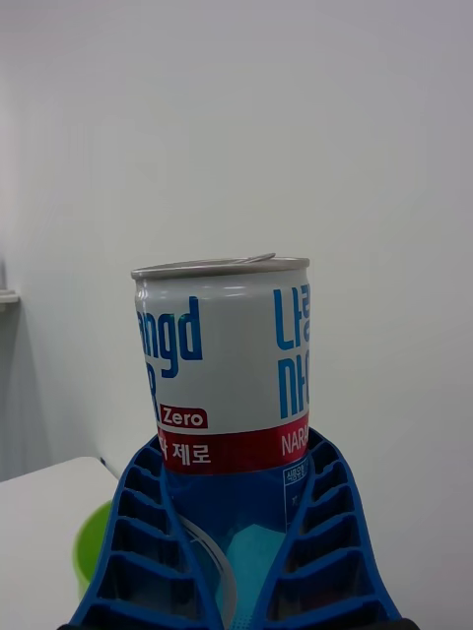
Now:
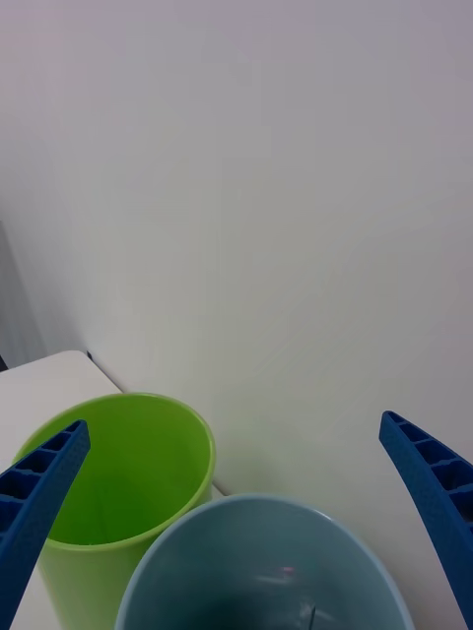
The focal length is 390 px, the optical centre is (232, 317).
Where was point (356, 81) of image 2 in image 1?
[340, 258]
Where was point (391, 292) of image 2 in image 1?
[374, 400]
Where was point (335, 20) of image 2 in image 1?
[325, 223]
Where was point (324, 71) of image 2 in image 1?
[319, 250]
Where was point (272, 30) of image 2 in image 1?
[283, 222]
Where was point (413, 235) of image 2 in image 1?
[386, 359]
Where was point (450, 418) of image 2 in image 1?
[429, 501]
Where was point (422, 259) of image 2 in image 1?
[393, 376]
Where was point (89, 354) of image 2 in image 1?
[102, 460]
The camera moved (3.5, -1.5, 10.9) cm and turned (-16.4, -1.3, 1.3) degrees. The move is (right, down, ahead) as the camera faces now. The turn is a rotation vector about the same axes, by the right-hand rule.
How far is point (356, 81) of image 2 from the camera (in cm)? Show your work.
Match in image 1: (340, 258)
Lens distortion: too large to triangulate
Estimated depth ≈ 26.5 cm
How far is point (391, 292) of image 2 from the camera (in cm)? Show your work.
Match in image 1: (374, 400)
Lens distortion: small
Corrected for the turn = (374, 400) rotated by (16.4, 1.3, -1.3) degrees = (382, 284)
Shift in x = 382 − 391 = -9 px, too small to triangulate
Estimated depth ≈ 29.9 cm
